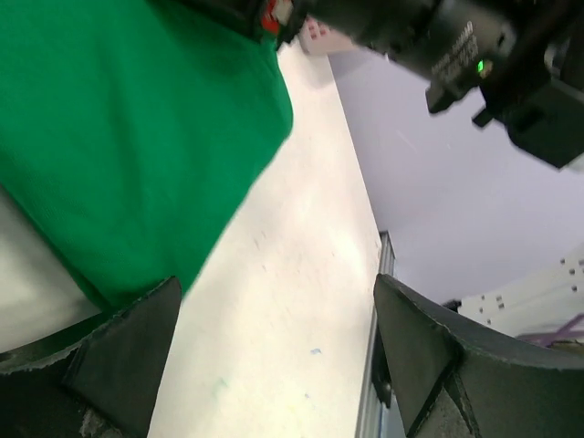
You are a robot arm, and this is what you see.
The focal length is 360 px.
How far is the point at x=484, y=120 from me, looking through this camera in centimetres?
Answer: 21.6
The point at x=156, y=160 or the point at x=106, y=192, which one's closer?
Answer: point at x=106, y=192
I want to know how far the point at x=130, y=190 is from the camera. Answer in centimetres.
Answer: 15.6
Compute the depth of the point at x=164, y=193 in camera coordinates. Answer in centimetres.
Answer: 17.6
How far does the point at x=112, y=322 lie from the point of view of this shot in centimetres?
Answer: 9.5
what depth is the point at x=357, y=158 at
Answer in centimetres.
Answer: 76.0
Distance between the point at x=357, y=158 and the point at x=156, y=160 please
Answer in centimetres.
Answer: 62.8
